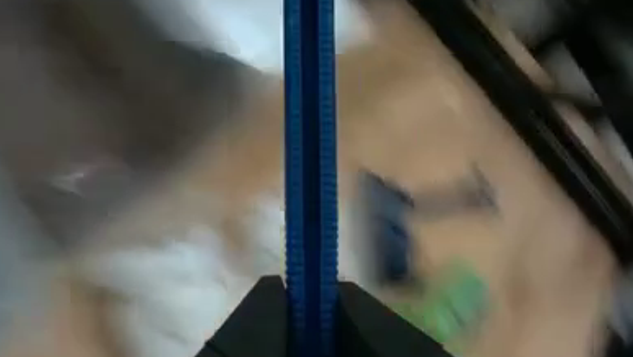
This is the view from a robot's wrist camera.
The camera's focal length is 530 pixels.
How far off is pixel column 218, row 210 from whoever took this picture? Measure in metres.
The camera is 0.337 metres from pixel column 218, row 210.
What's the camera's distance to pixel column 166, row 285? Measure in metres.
That's 0.261 metres.
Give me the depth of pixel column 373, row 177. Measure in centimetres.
Maybe 45.0 centimetres.
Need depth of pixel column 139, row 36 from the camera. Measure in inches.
About 12.7 inches.
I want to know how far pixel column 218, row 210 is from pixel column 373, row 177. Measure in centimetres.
Just about 15.9 centimetres.
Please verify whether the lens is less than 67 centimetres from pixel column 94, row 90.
Yes
